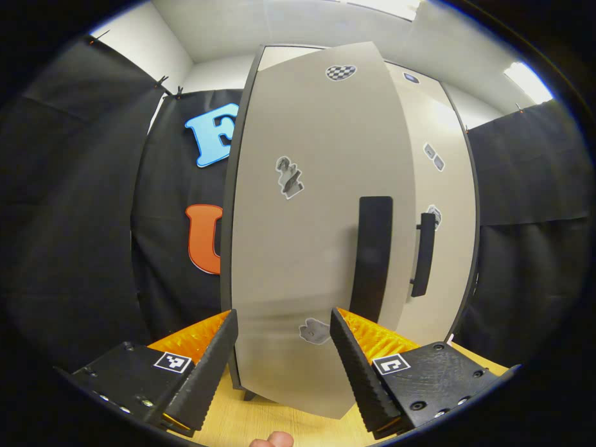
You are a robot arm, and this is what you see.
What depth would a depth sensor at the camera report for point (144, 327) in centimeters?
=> ~59.8 cm
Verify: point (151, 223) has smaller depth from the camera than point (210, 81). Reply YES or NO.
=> YES
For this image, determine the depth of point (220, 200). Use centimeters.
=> ~79.8 cm
